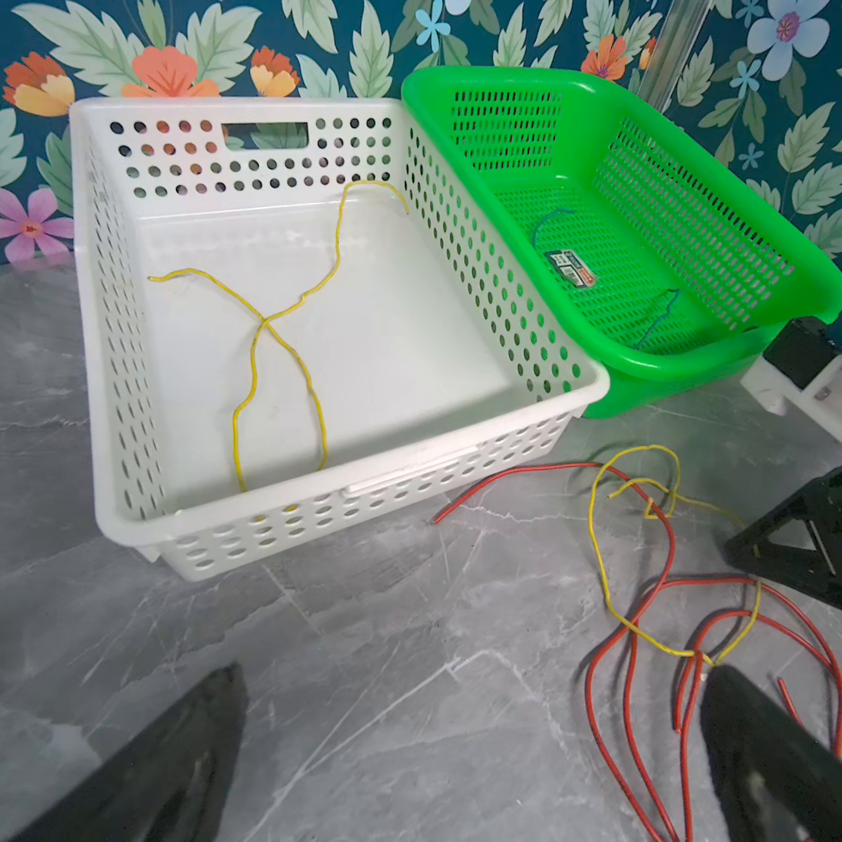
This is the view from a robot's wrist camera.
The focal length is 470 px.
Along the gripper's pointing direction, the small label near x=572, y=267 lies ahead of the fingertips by 42.8 centimeters.
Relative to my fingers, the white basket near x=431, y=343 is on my left.
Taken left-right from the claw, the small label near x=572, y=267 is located 9.1 centimeters right.
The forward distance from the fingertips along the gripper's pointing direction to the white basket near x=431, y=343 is 30.2 centimeters.
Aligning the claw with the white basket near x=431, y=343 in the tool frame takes 4.1 centimeters left and 2.9 centimeters down.
